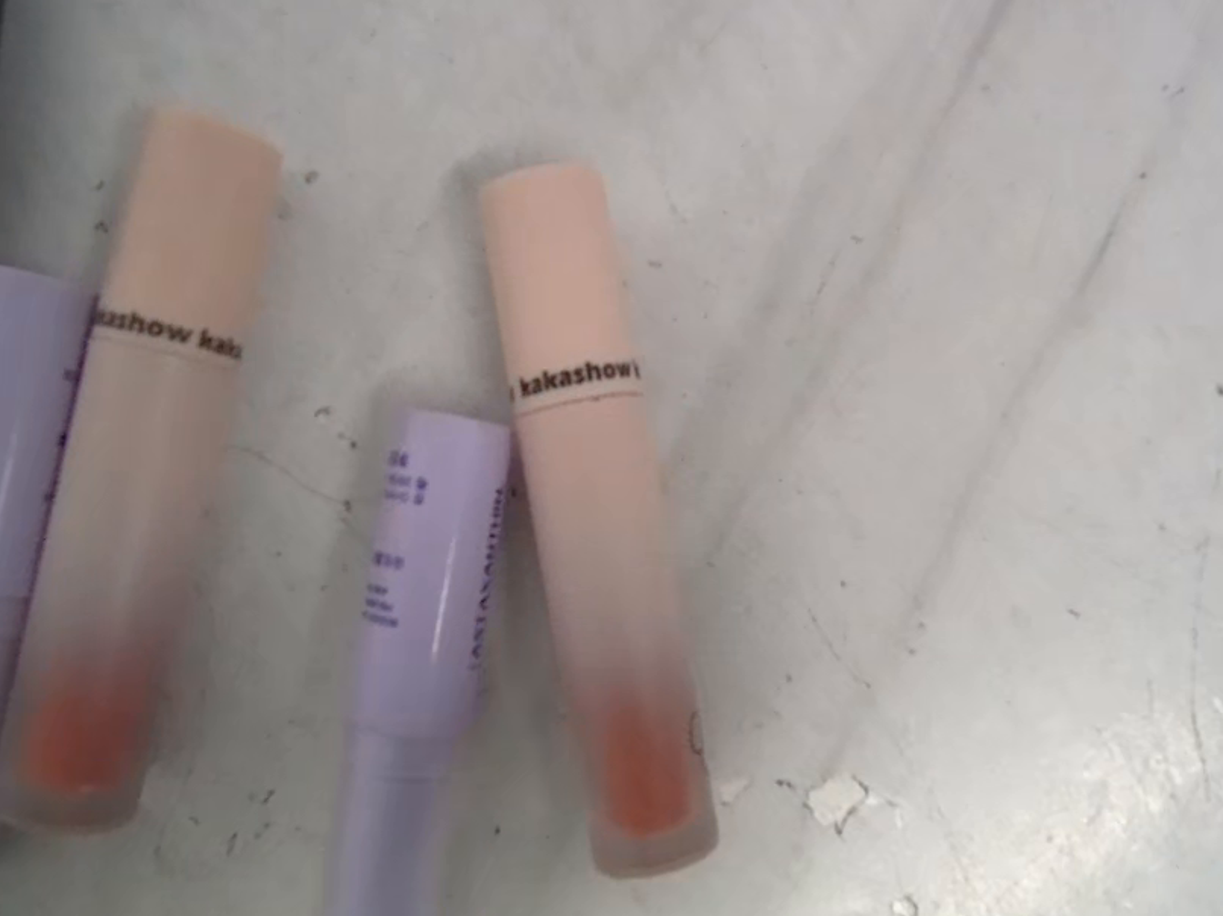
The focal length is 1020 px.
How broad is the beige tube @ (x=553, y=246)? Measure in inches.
roughly 0.7 in
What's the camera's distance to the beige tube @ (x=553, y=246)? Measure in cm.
14.0 cm from the camera.
